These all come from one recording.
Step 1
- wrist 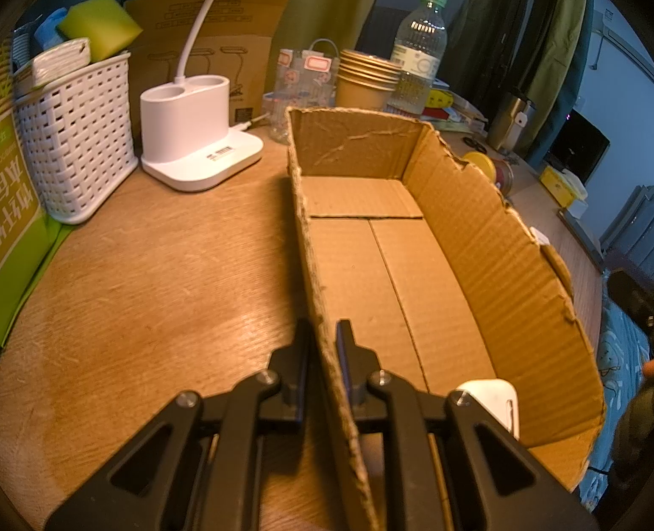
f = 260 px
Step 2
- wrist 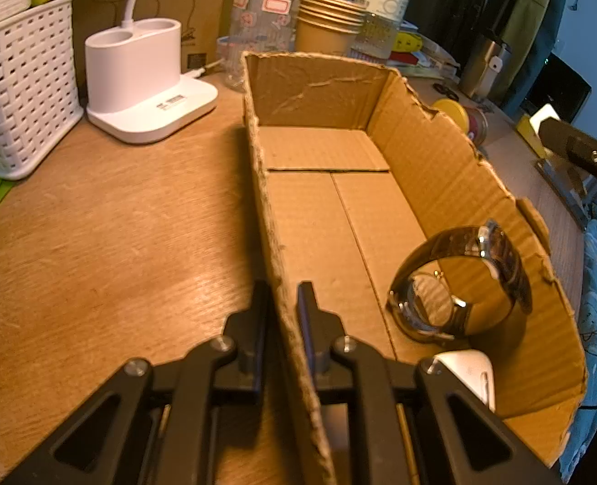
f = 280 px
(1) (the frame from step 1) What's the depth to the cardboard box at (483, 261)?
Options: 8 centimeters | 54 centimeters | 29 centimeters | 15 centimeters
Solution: 15 centimeters
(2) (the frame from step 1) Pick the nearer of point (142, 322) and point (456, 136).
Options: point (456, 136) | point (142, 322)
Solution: point (142, 322)
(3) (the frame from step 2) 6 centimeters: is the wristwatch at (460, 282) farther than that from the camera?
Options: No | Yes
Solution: Yes
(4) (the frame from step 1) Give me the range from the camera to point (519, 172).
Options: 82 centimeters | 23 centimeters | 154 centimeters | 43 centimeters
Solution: 43 centimeters
